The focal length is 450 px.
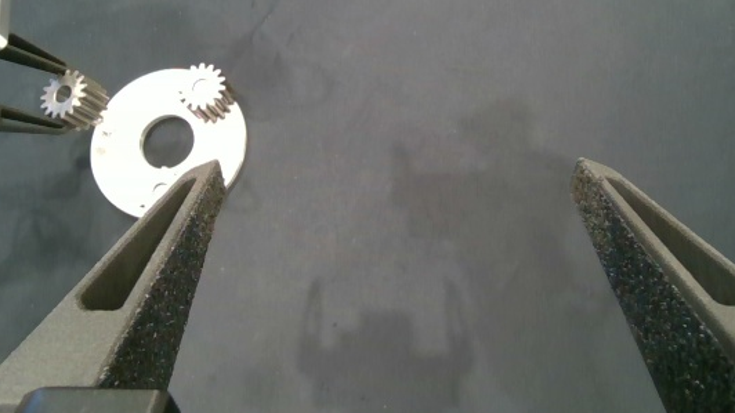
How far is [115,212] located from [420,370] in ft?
0.94

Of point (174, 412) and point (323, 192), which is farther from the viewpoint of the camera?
point (323, 192)

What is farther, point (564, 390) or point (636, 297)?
point (564, 390)

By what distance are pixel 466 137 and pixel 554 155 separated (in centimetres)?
7.4

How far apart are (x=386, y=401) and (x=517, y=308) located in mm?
123

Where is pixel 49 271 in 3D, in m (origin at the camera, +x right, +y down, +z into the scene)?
(-0.269, 0.055, 0.371)

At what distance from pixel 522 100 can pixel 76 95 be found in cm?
36.5

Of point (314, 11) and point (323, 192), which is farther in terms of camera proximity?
point (314, 11)

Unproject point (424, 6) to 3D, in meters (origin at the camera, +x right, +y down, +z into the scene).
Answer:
(0.053, -0.186, 0.411)

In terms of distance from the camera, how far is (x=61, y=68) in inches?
13.12

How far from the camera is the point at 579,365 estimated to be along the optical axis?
1.130ft

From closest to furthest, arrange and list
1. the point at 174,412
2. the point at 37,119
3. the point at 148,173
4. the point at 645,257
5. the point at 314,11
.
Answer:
the point at 174,412, the point at 645,257, the point at 37,119, the point at 148,173, the point at 314,11

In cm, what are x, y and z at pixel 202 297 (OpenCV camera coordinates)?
(-13.5, 7.4, 36.3)

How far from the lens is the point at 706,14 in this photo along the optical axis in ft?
1.31

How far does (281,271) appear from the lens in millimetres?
365

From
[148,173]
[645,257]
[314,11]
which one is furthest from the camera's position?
[314,11]

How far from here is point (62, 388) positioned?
0.206ft

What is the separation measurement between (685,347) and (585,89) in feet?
1.17

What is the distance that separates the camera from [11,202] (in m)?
0.39

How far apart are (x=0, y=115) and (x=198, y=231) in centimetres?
29.3

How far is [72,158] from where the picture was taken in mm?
391

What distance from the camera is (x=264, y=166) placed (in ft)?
1.26

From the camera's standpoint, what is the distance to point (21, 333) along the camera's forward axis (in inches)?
14.24
